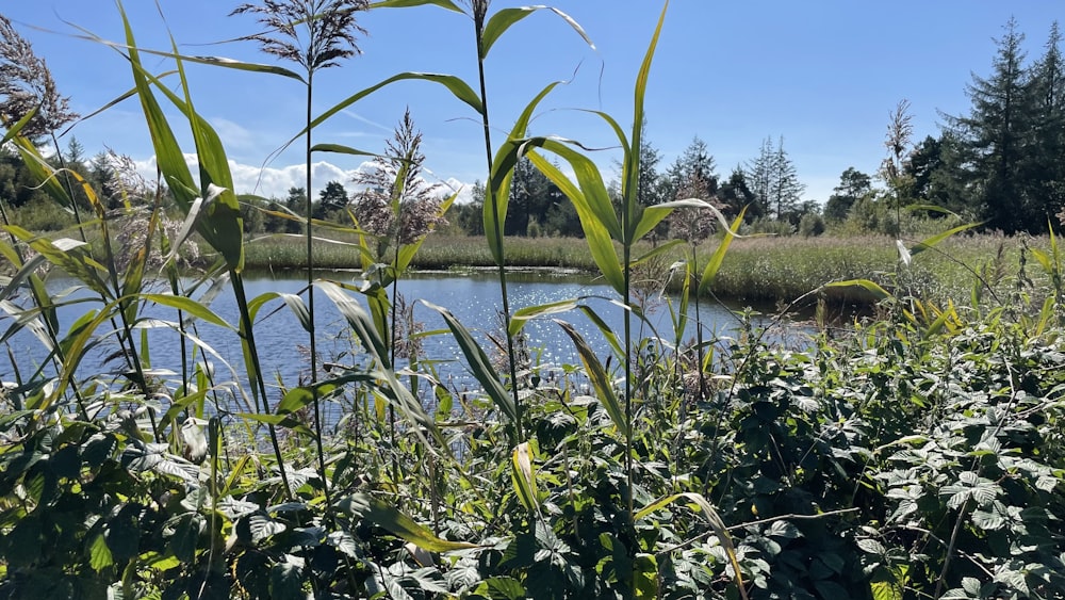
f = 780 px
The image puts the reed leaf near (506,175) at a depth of one hundred ninety-two centimetres.
